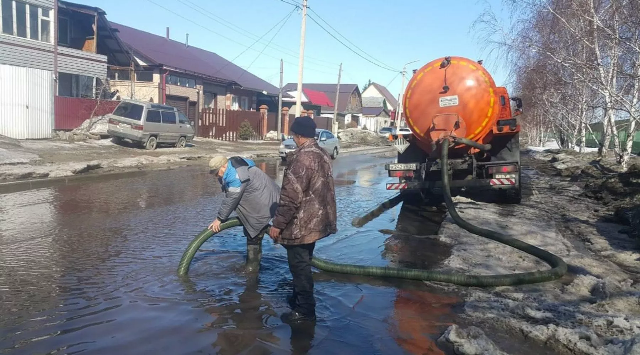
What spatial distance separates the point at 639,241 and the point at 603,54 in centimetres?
1067

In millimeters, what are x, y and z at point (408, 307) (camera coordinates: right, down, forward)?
(850, 1258, 4637)

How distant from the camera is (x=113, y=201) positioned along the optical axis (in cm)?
966

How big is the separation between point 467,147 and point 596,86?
8392mm

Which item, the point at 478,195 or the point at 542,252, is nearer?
the point at 542,252

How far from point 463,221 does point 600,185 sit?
7156 mm

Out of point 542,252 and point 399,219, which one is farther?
point 399,219

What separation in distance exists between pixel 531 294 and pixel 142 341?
143 inches

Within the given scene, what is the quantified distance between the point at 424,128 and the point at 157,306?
6.06m

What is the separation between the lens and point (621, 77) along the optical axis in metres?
11.9

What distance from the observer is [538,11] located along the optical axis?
563 inches

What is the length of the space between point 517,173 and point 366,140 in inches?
1422

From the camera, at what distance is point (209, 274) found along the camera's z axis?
5.47 metres

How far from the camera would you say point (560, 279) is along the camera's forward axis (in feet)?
17.1

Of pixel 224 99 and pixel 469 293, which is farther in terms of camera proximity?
pixel 224 99

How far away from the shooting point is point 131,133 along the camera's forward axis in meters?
19.4

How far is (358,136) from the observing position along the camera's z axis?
44875 mm

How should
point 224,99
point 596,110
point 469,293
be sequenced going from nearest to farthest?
point 469,293, point 596,110, point 224,99

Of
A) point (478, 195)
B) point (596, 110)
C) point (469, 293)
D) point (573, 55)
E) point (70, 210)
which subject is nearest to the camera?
point (469, 293)

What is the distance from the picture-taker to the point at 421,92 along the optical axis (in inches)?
349

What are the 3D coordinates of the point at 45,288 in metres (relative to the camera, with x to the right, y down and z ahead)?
(-2.72, 1.10, 4.77)

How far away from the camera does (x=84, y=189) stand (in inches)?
438

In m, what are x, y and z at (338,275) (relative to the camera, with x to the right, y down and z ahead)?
(0.22, 1.14, 5.62)
